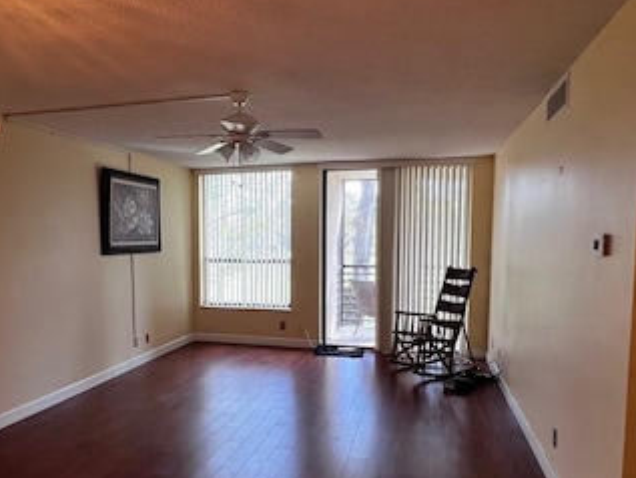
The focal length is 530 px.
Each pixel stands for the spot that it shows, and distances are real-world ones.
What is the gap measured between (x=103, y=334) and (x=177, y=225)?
1956 mm

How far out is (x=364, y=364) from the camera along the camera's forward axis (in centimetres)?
576

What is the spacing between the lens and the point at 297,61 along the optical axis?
106 inches

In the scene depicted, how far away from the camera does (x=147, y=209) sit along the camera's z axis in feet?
18.4

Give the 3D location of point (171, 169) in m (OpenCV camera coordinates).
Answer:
(-1.80, -0.81, 6.28)

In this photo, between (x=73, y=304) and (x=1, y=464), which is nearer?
(x=1, y=464)

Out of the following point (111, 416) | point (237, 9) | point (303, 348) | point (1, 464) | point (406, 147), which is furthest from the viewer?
point (303, 348)

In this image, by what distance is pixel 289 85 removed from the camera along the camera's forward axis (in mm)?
3117

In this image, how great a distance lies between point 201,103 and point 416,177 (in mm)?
3352

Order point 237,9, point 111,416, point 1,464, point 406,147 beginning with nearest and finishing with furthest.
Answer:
point 237,9 → point 1,464 → point 111,416 → point 406,147

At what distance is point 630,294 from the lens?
201cm

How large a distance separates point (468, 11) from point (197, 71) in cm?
138

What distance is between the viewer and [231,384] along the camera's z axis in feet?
16.0

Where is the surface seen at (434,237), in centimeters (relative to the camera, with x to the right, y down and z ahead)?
(130, 2, 631)

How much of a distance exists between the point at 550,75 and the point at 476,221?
126 inches

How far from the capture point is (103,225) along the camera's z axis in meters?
4.89

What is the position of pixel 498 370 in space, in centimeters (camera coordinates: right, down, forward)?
(171, 130, 522)

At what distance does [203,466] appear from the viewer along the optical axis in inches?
121

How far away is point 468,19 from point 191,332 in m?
5.54

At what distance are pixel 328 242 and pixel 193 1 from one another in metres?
4.81

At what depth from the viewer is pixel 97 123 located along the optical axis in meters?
4.01

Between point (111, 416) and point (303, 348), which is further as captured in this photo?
point (303, 348)

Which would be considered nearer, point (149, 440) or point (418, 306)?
point (149, 440)
